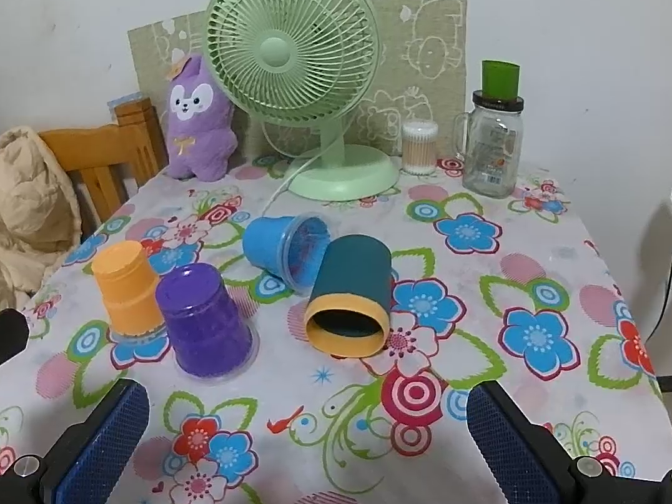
- Starting at the purple plush toy in the picture, which horizontal direction leads toward the green lid, right or left?
- right
- If I tell a helper to swap the green desk fan with the green lid, in which direction would they carry the green desk fan across the image, right or left?
- right
- If the image is rotated 180 degrees, which side of the green desk fan does the orange cup at pixel (x=123, y=273) end up on: right or left?
- right
- Suppose a robot must pull the purple plush toy, not push it, so it ends up further off-centre in the image. Which side of the purple plush toy should the gripper hold, right or left?
- left
- Is it false that the orange cup at pixel (x=123, y=273) sits left of the photo's centre?
- no
- Sweeping your gaze up the frame from its lower edge, which would you notice first, the purple plush toy or the green desk fan?
- the purple plush toy
